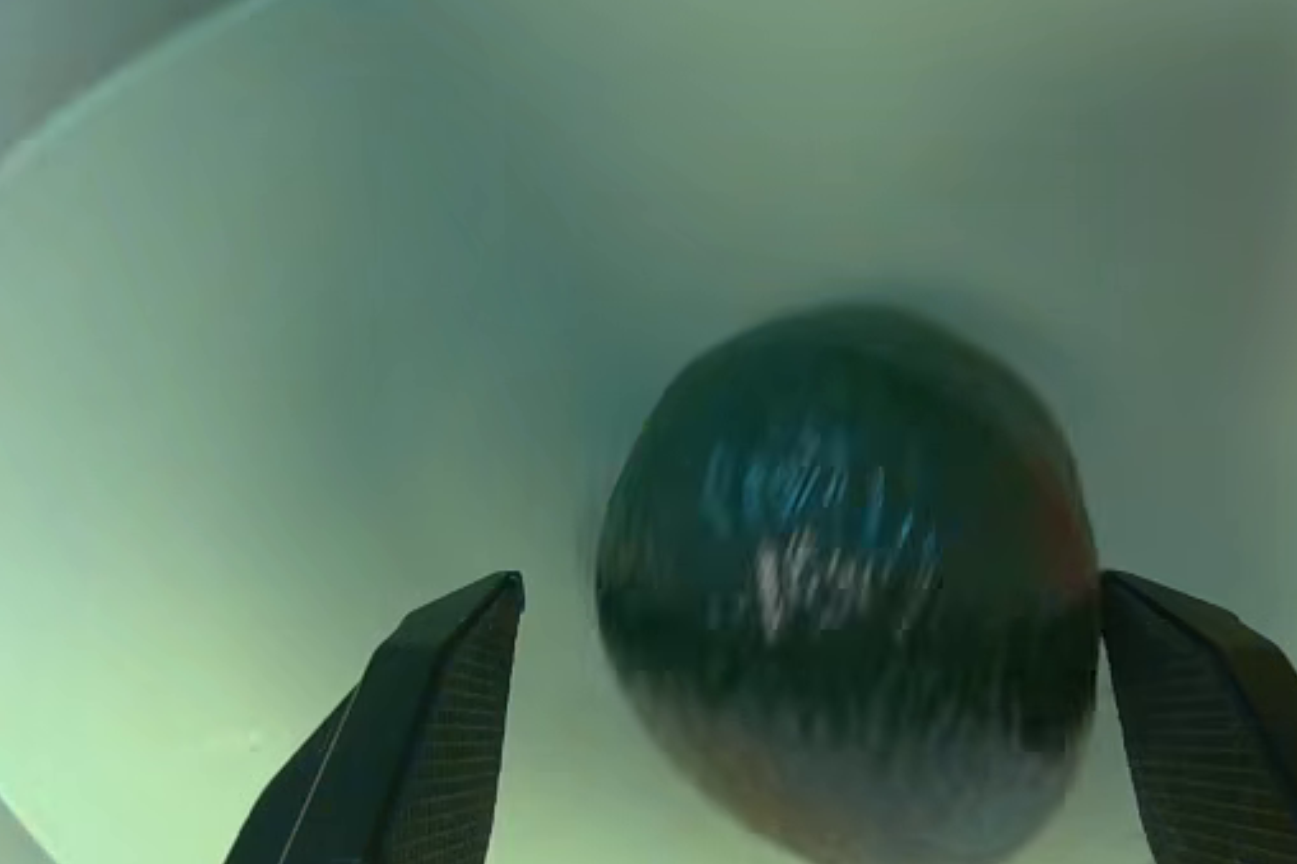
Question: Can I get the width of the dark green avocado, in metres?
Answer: 0.063 meters

